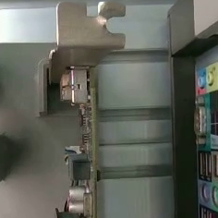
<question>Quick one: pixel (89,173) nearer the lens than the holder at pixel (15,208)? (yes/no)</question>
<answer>yes</answer>
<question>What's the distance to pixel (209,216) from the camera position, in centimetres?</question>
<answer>22.6 cm</answer>
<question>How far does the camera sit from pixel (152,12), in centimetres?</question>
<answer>26.5 cm</answer>
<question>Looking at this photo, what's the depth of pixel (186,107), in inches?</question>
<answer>9.6 in</answer>
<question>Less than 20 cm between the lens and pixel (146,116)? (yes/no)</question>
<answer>no</answer>
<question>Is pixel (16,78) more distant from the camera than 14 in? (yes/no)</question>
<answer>no</answer>
